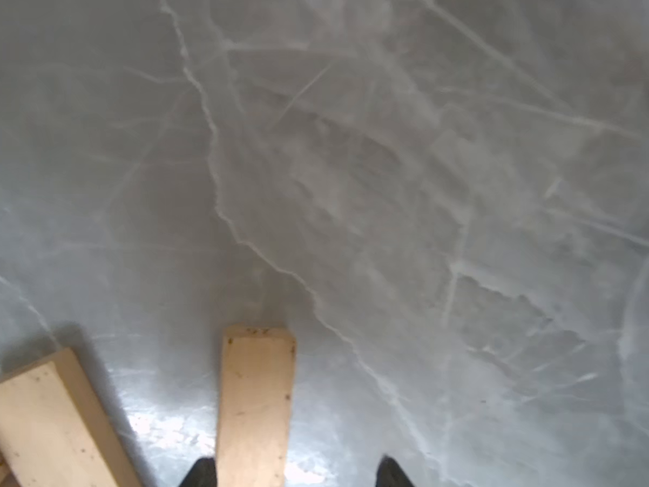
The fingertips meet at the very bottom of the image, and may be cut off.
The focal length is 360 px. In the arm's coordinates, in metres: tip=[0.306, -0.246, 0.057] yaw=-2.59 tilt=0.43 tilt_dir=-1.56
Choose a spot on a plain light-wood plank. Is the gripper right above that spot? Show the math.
Plain light-wood plank: at (258, 359)
Going straight down, the gripper lands at: (273, 423)
Error right in the picture ≈ -0.005 m
Error up in the picture ≈ 0.022 m
Picture right, in the arm's axes = (cos(yaw), sin(yaw)) = (cos(-2.59), sin(-2.59)) = (-0.852, -0.524)
Picture up, in the arm's axes = (-sin(yaw), cos(yaw)) = (0.524, -0.852)
Move = error right * picture right + error up * picture up = -0.005 * (-0.852, -0.524) + 0.022 * (0.524, -0.852) = (0.016, -0.016) m
New position = tip + move = (0.306, -0.246) + (0.016, -0.016) = (0.322, -0.262) m
Length of the move = sqrt(0.016^2 + (-0.016)^2) = 0.023 m
Lined up (within 0.02 m)? 0.023 >= 0.02, so no
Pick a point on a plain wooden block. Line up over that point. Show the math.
Plain wooden block: at (41, 413)
Going straight down, the gripper lands at: (273, 423)
Error right in the picture ≈ -0.071 m
Error up in the picture ≈ 0.010 m
Picture right, in the arm's axes = (cos(yaw), sin(yaw)) = (cos(-2.59), sin(-2.59)) = (-0.852, -0.524)
Picture up, in the arm's axes = (-sin(yaw), cos(yaw)) = (0.524, -0.852)
Move = error right * picture right + error up * picture up = -0.071 * (-0.852, -0.524) + 0.010 * (0.524, -0.852) = (0.066, 0.029) m
New position = tip + move = (0.306, -0.246) + (0.066, 0.029) = (0.372, -0.217) m
Length of the move = sqrt(0.066^2 + 0.029^2) = 0.072 m
Lined up before moving (within 0.02 m)? 0.072 >= 0.02, so no
